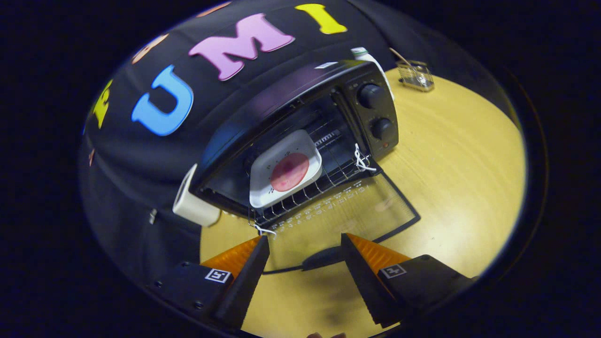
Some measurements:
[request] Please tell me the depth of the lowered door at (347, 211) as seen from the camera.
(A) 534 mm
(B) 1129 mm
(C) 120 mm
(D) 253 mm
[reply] D
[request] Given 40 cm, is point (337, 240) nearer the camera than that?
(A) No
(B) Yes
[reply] B
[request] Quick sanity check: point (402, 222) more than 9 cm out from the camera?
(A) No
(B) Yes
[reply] B
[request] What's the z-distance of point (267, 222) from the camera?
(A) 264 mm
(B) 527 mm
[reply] A
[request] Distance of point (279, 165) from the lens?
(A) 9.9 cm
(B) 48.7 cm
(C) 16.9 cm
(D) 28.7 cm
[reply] D
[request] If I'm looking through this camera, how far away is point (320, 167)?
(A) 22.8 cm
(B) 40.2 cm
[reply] A
